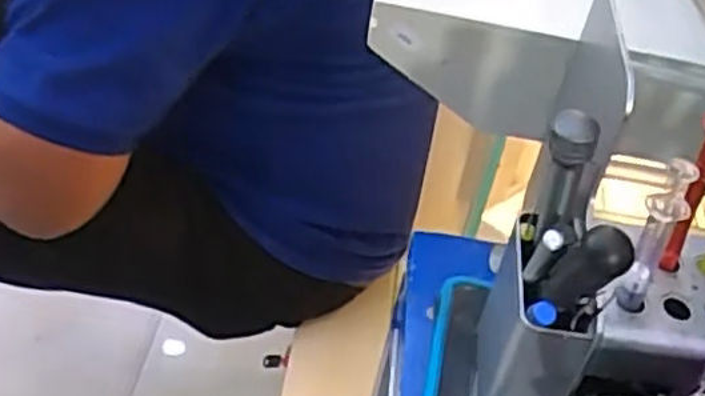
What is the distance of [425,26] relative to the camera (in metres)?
0.452

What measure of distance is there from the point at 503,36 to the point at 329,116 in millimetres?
423

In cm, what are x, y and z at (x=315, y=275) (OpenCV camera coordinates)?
(-4.0, 8.6, 97.7)

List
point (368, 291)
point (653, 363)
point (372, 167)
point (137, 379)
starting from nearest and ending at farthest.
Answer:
point (653, 363) → point (372, 167) → point (368, 291) → point (137, 379)

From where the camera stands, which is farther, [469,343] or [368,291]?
[368,291]

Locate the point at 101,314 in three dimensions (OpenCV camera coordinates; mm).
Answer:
(-386, 181, 1424)

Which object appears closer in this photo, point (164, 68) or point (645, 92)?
point (645, 92)

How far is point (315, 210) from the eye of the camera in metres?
0.927

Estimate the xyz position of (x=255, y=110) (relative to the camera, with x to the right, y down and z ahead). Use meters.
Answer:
(-0.092, -0.086, 0.854)

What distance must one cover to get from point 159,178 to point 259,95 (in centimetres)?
13.7

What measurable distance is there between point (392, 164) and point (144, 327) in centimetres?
68.0

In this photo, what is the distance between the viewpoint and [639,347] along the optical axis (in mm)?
344

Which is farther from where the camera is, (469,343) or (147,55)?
(147,55)

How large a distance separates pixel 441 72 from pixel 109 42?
33.7cm

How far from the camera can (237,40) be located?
2.573 ft

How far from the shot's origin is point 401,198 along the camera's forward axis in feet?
3.013

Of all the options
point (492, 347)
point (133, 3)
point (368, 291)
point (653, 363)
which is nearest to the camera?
point (653, 363)

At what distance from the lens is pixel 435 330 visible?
0.454 m

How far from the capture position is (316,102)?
0.848 m

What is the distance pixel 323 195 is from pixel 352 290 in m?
0.162

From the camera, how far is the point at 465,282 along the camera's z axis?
471 mm

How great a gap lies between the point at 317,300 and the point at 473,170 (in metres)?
0.269

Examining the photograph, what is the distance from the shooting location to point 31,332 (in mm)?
1444
